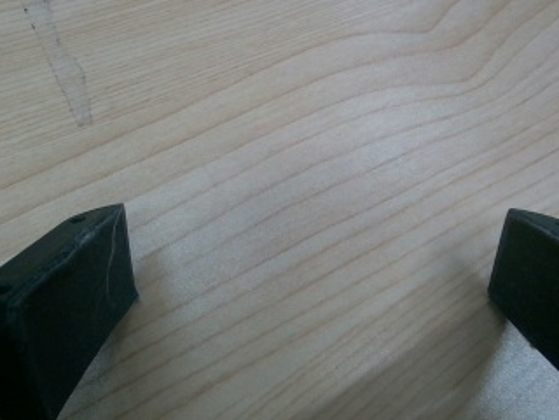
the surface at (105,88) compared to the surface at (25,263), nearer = surface at (25,263)
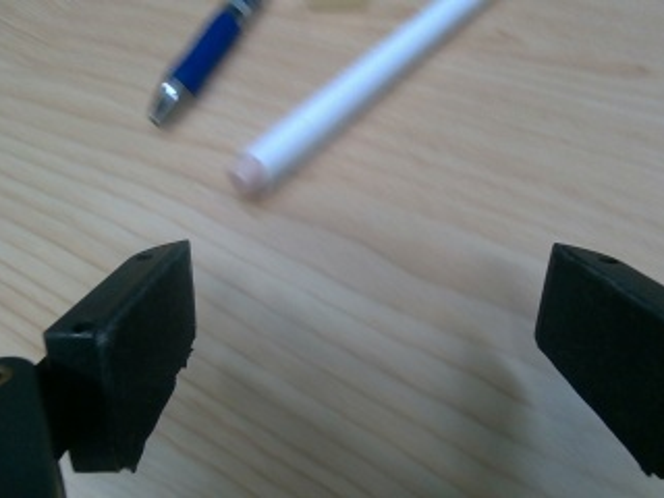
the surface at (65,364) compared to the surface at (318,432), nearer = surface at (65,364)
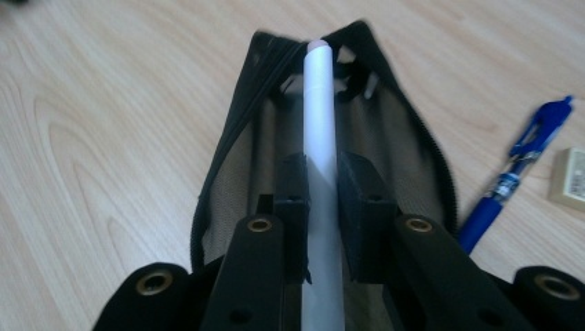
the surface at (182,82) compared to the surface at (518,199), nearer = surface at (518,199)
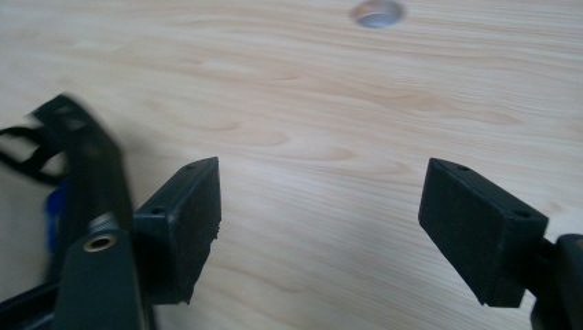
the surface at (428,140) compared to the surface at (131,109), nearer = surface at (428,140)
